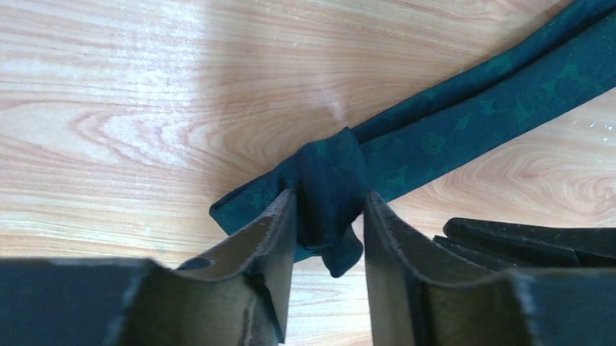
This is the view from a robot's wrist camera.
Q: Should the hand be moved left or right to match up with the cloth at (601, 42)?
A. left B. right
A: B
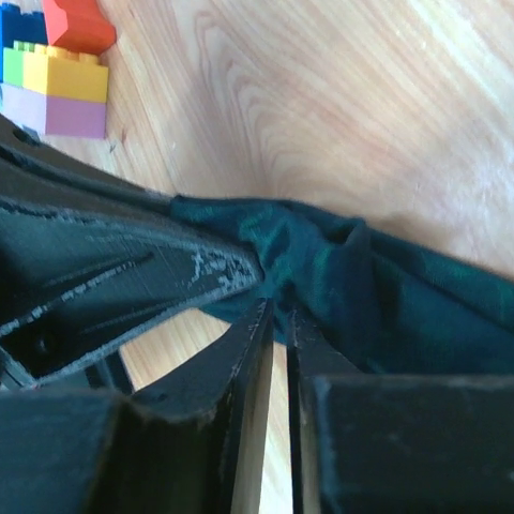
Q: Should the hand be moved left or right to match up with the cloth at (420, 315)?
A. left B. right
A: B
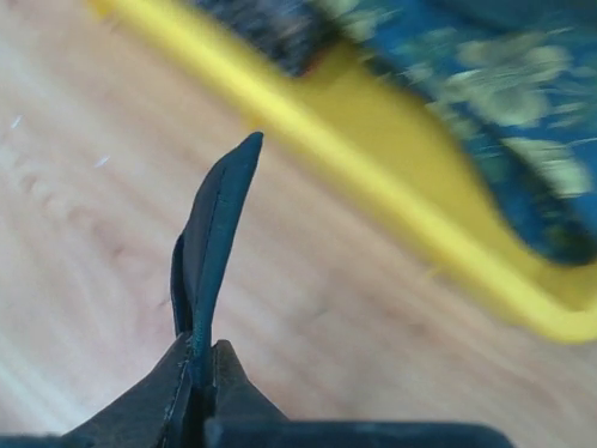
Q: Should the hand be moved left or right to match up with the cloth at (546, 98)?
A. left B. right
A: B
